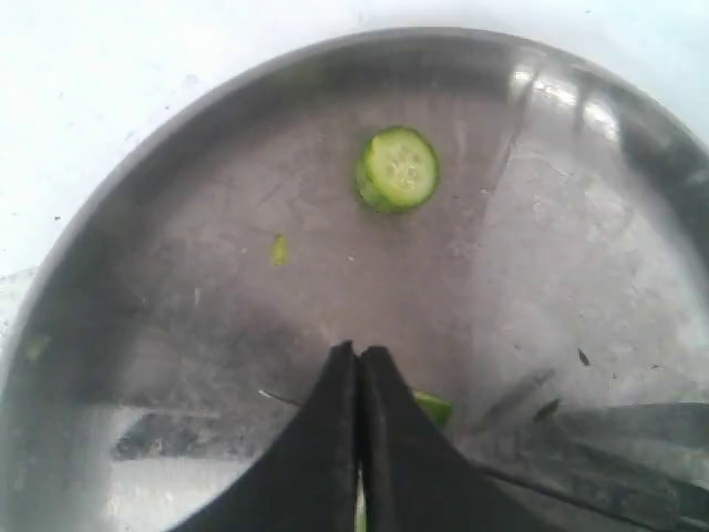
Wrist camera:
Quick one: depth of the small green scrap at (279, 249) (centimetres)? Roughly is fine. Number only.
17
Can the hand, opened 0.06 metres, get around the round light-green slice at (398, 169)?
Yes.
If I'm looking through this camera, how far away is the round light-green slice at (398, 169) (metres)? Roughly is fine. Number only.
0.17
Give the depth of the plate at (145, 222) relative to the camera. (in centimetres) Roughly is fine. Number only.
16
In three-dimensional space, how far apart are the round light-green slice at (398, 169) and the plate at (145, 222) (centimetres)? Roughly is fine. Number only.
8
